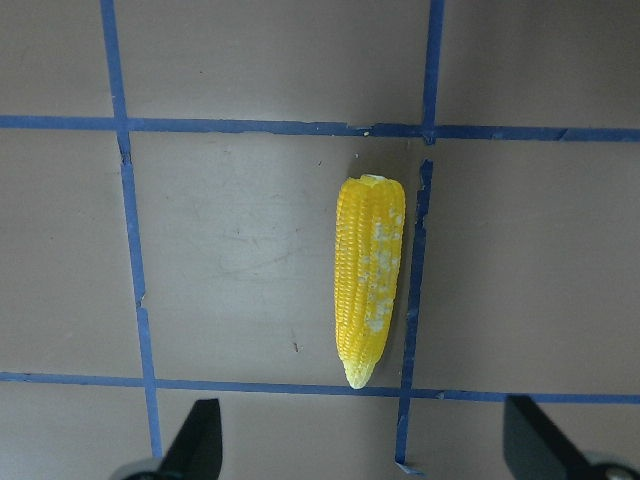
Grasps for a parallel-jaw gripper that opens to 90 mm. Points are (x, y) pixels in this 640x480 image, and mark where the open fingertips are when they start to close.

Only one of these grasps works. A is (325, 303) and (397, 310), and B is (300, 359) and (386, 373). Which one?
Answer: A

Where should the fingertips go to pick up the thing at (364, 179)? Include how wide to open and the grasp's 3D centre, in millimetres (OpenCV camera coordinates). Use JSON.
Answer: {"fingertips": [[321, 282], [406, 287]], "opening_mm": 70, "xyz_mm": [33, 38, 383]}

